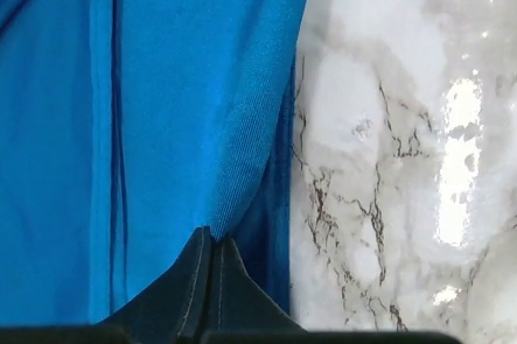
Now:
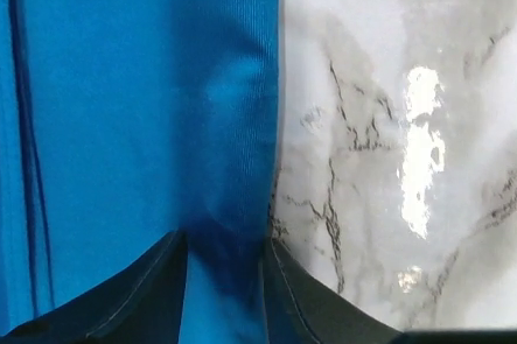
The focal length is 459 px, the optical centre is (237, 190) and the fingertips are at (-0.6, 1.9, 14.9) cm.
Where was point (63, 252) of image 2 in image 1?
[137, 240]
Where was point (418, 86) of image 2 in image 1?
[455, 104]
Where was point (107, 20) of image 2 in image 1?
[186, 48]
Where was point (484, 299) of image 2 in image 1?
[512, 291]
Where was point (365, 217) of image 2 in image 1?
[406, 215]
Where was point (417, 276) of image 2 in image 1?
[451, 269]
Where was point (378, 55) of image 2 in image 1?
[421, 76]
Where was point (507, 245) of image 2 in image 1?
out of view
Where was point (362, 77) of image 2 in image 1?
[406, 95]
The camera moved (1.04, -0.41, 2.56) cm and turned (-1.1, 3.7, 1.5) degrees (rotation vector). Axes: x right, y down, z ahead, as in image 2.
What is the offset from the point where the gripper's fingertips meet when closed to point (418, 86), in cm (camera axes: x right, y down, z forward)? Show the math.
In image 1: (455, 104)
Lens distortion: small
Without the rotation = (455, 104) rotated by (1.1, -3.7, -1.5) degrees = (418, 92)
Shift in y = 92 - 86 = 6 px, too small to triangulate
Depth ≈ 13.1 cm
Right of the camera = (x - centre x) × depth / focal length = (418 - 237) × 13.1 / 459 = 5.2 cm
Down from the camera = (y - centre y) × depth / focal length = (86 - 190) × 13.1 / 459 = -3.0 cm
From the fingertips = (right, down, depth) - fingertips = (5.2, -3.0, 13.1) - (-0.6, 1.9, 14.9) = (5.8, -4.9, -1.8) cm
Between the fingers? no
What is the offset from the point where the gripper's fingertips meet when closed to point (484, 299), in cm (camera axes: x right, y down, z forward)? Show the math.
In image 1: (512, 291)
Lens distortion: small
Without the rotation = (512, 291) rotated by (1.1, -3.7, -1.5) degrees = (475, 272)
Shift in y = 272 - 299 = -27 px
Pixels from centre = 272 - 190 = 82 px
Depth = (focal length × move down - pixels from centre × move ahead) / shift = (459 × (-0.41) - 82 × 2.56) / (-27) = (-188.19 - 209.92) / (-27) = -398.11 / (-27) = 14.7 cm
Right of the camera = (x - centre x) × depth / focal length = (484 - 237) × 14.7 / 459 = 7.9 cm
Down from the camera = (y - centre y) × depth / focal length = (299 - 190) × 14.7 / 459 = 3.5 cm
From the fingertips = (right, down, depth) - fingertips = (7.9, 3.5, 14.7) - (-0.6, 1.9, 14.9) = (8.5, 1.6, -0.2) cm
Between the fingers? no
